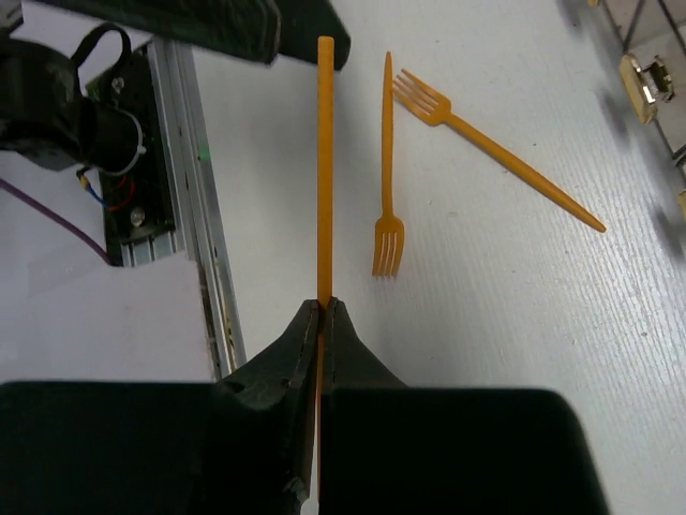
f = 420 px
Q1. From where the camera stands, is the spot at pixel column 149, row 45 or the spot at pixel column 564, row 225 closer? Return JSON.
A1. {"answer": "spot at pixel column 564, row 225"}

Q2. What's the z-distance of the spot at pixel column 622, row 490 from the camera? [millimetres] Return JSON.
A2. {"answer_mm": 249}

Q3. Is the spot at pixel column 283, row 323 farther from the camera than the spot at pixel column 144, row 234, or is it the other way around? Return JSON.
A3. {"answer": "spot at pixel column 144, row 234"}

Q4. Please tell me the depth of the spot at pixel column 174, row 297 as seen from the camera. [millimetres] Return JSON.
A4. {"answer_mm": 405}

